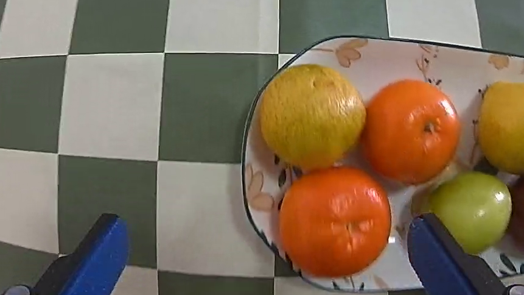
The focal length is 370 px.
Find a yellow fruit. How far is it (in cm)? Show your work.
Pixel: (312, 113)
Opposite edges: (274, 79), (346, 151)
Apparent size = sqrt((346 - 274)^2 + (151 - 79)^2) = 102 px
Real size: about 5.2 cm
Distance = focal length * real size / apparent size = 370 * 5.2 / 102 = 18.9 cm
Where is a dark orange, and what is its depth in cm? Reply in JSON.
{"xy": [336, 213], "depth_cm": 17.8}
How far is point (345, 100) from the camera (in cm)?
18.4
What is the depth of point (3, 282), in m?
0.222
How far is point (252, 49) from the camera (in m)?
0.250
